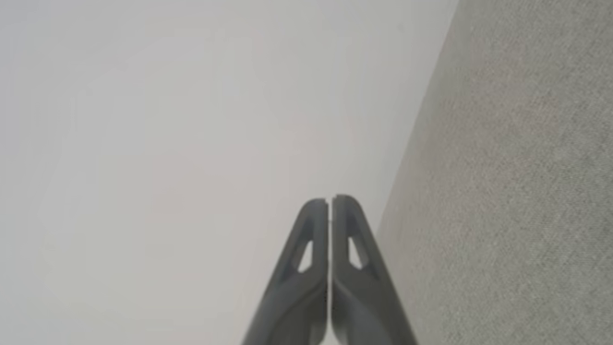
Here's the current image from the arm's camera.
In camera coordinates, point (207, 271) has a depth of 763 millimeters.
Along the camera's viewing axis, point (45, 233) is 695 millimeters out.
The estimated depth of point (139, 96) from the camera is 589 millimeters.
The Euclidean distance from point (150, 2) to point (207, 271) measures 434 millimeters.
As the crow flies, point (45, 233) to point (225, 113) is 338 millimeters.
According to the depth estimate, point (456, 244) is 293 millimeters from the camera.
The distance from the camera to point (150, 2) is 526 millimeters.
